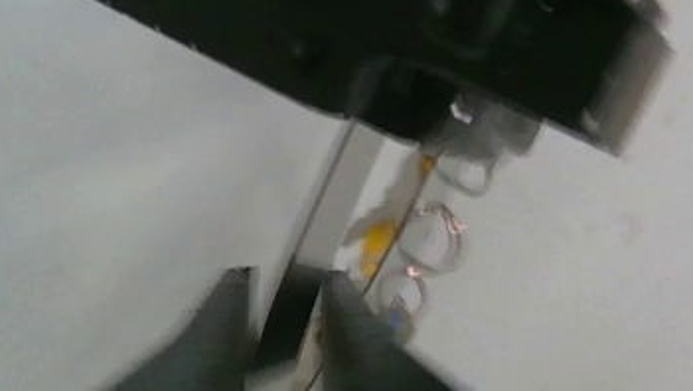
Prompt: Which is the closer of the two, the spot at pixel <299, 133> or the spot at pixel <56, 72>?
A. the spot at pixel <299, 133>
B. the spot at pixel <56, 72>
Response: B

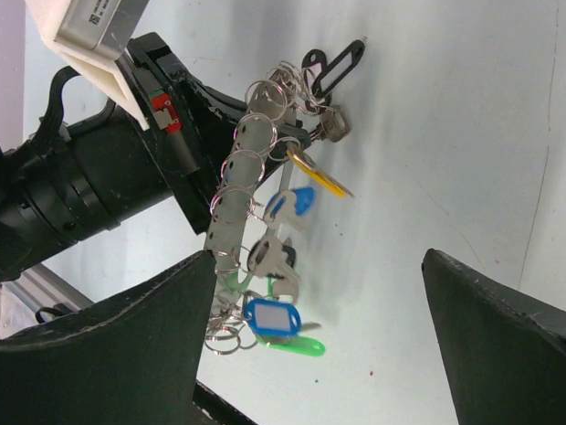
Prompt: Which is the closer of the two, the spot at pixel <309, 183> or the spot at pixel <77, 180>?
A. the spot at pixel <309, 183>
B. the spot at pixel <77, 180>
Response: B

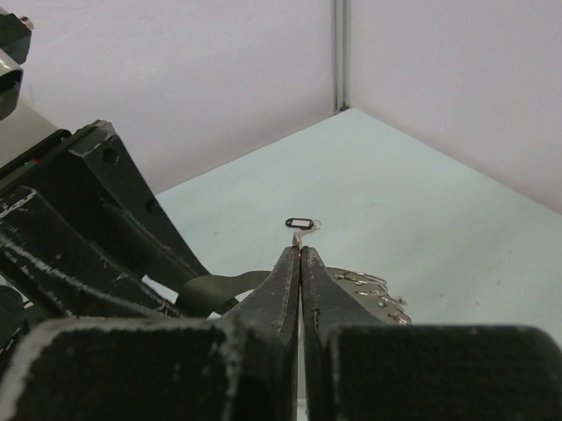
Prompt: Which is the closer of the two, the spot at pixel <514, 45> or the spot at pixel <13, 186>?
A. the spot at pixel <13, 186>
B. the spot at pixel <514, 45>
Response: A

